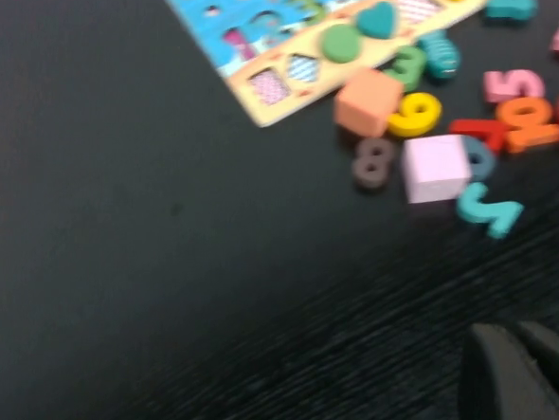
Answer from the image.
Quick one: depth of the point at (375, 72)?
439 mm from the camera.
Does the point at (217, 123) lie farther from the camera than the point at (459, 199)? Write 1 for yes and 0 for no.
1
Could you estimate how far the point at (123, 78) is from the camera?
I'd estimate 497 mm.
